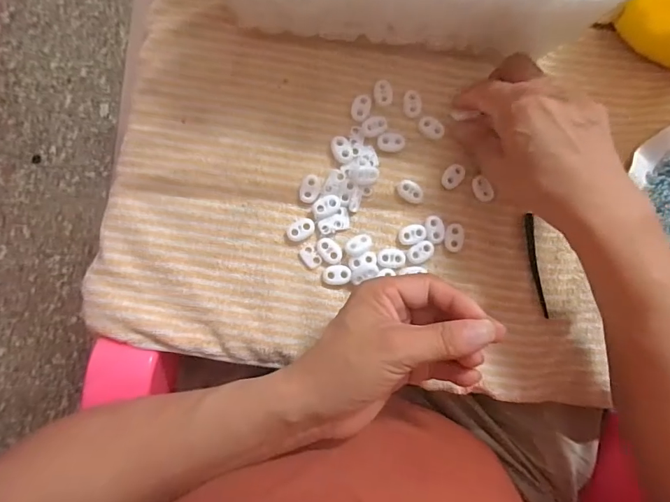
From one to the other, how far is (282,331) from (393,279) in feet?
0.329

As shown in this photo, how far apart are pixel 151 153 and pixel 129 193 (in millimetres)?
36

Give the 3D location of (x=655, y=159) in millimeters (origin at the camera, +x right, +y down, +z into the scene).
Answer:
(262, -75, 356)

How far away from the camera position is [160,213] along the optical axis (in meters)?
0.338

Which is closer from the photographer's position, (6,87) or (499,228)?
(499,228)

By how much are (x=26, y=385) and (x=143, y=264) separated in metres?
0.652

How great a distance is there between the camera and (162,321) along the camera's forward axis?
0.328 meters

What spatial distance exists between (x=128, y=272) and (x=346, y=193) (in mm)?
178

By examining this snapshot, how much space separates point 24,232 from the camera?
2.683 feet

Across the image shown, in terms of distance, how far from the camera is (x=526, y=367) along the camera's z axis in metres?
0.351

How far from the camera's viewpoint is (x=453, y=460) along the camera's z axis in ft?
1.005

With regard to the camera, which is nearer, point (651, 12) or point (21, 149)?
point (651, 12)

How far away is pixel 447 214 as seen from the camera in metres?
0.355

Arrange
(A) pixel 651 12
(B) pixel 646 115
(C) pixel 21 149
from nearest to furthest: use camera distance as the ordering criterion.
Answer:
1. (A) pixel 651 12
2. (B) pixel 646 115
3. (C) pixel 21 149

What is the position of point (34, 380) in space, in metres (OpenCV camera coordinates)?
(-0.546, 0.236, 0.790)

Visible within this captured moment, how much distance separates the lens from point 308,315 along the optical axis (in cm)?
33.9

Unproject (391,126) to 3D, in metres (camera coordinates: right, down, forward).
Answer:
(0.046, -0.102, 0.355)

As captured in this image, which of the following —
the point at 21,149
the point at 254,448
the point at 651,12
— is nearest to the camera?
the point at 254,448

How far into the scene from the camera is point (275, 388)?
262mm

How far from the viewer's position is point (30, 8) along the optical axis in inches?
34.05

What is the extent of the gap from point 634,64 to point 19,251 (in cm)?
97.2

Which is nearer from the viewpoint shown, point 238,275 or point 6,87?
point 238,275

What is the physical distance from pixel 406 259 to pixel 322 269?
0.068m
